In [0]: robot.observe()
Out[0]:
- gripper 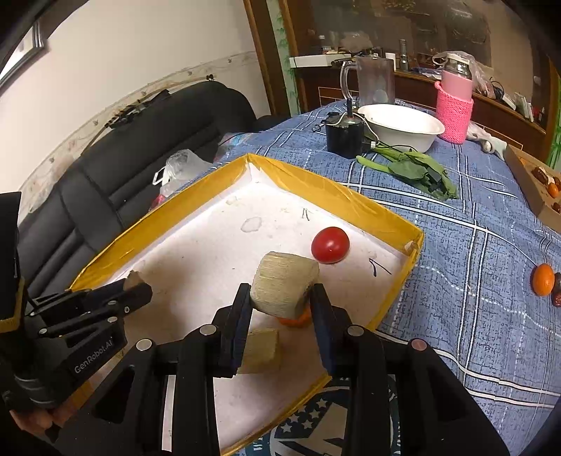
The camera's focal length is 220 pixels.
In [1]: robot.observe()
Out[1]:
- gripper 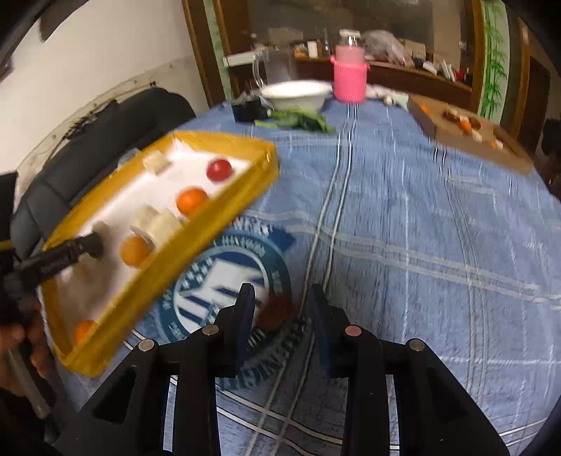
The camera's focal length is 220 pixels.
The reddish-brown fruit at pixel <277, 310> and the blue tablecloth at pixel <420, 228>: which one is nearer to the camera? The reddish-brown fruit.
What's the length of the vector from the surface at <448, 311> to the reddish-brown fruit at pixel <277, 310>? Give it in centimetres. 13.7 centimetres.
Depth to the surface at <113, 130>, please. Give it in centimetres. 72.2 centimetres.
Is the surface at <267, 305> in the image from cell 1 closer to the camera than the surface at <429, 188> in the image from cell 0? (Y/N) Y.
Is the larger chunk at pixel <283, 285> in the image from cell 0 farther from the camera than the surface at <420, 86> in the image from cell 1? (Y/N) N.
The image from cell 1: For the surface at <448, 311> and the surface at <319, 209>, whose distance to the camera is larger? The surface at <319, 209>.
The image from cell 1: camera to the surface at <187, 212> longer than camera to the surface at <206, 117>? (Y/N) N.
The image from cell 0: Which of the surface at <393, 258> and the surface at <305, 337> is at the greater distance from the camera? The surface at <393, 258>.
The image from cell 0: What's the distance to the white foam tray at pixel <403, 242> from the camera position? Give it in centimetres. 15.7 centimetres.
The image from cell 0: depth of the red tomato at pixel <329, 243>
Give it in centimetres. 16.8 centimetres.
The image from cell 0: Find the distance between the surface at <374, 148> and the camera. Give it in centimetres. 28.0 centimetres.
